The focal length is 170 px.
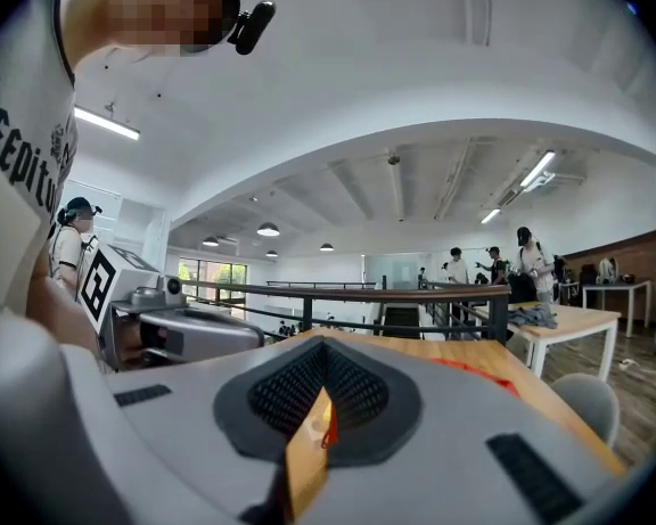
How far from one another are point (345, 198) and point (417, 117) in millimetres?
3982

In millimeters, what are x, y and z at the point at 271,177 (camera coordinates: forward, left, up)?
(1636, 593, 896)

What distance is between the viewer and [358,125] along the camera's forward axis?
1.142 m

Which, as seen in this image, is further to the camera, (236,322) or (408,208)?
(408,208)

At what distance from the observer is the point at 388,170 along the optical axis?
3.574 metres

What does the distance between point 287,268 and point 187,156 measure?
5.024 m

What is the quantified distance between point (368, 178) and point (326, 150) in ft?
10.119

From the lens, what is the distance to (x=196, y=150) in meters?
2.392

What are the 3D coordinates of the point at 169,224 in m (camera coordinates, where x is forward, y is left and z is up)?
(2.574, 3.086, 0.699)

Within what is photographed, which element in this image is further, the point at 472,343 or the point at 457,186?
the point at 457,186

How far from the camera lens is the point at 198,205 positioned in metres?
2.138

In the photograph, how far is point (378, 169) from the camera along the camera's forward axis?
140.34 inches

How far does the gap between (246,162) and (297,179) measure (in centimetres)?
226.8

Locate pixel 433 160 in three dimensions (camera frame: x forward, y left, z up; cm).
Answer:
(297.7, -225.4, 216.1)

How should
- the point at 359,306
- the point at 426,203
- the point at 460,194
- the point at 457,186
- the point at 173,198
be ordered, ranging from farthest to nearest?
the point at 359,306 > the point at 426,203 > the point at 460,194 > the point at 457,186 > the point at 173,198

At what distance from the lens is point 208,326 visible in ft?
0.375

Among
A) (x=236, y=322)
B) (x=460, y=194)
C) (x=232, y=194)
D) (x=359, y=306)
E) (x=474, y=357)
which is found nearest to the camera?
(x=236, y=322)

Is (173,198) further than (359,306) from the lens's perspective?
No

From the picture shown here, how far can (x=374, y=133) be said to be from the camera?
1.084 metres

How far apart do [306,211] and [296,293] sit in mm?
4479

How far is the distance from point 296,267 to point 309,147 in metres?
5.639

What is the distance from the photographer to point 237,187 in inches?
70.20

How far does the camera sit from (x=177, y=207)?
2618mm
